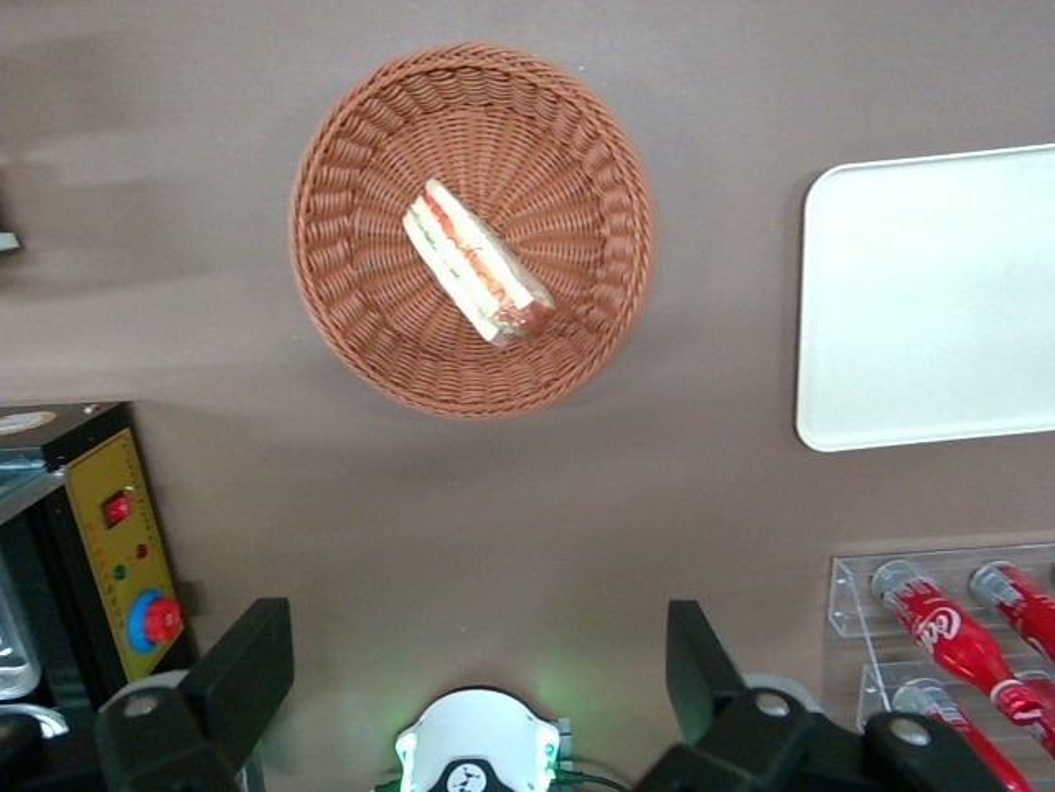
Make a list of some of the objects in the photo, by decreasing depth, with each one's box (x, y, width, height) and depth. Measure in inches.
- red soda bottle: [969, 561, 86, 99]; 25.7 in
- white rectangular tray: [798, 145, 257, 305]; 22.8 in
- red soda bottle: [870, 559, 173, 167]; 22.8 in
- black and yellow machine: [0, 403, 196, 307]; 20.8 in
- brown wicker basket: [292, 43, 361, 374]; 20.7 in
- wrapped sandwich: [402, 180, 154, 166]; 18.1 in

